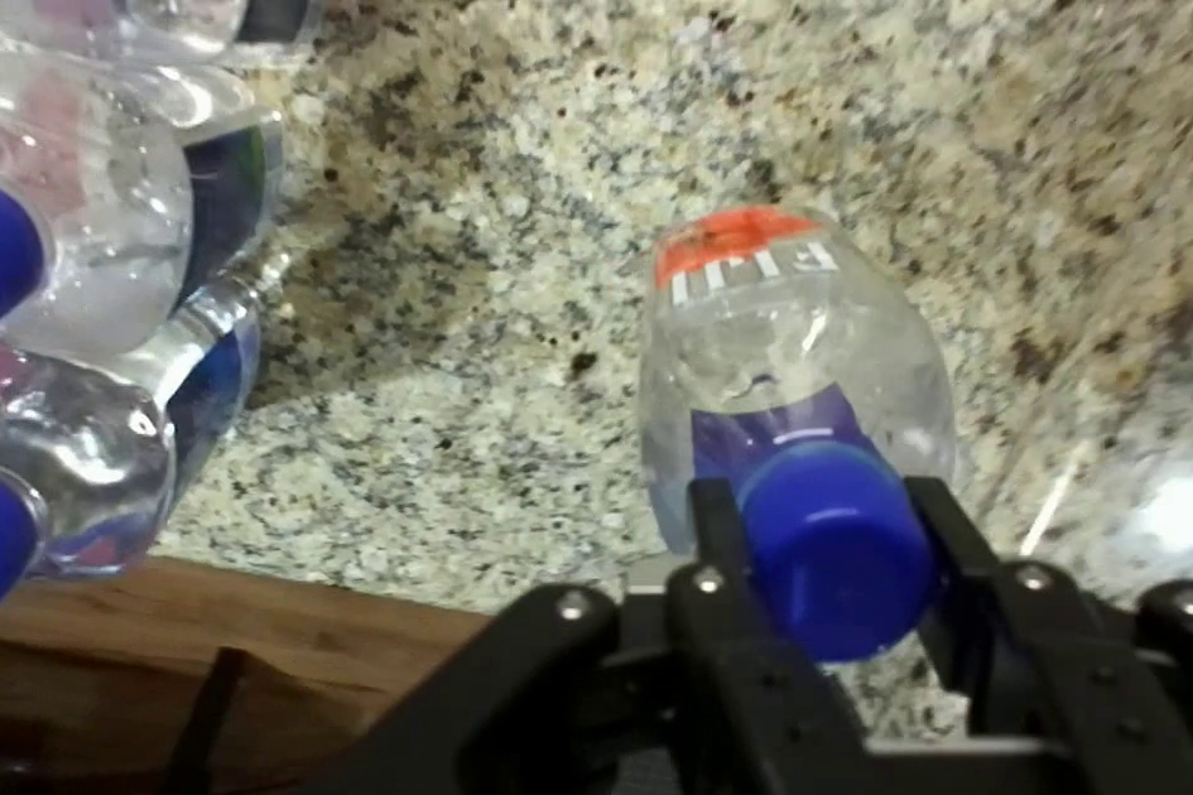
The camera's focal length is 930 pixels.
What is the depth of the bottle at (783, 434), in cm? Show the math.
Actual span ≈ 6.4 cm
Opposite edges: (641, 434), (953, 434)
Span in pixels = 953 - 641 = 312 px
Distance from the camera = focal length × actual span / span in pixels = 930 × 6.4 / 312 = 19.1 cm
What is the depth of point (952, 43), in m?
0.36
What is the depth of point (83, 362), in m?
0.23
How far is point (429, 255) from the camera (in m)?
0.36
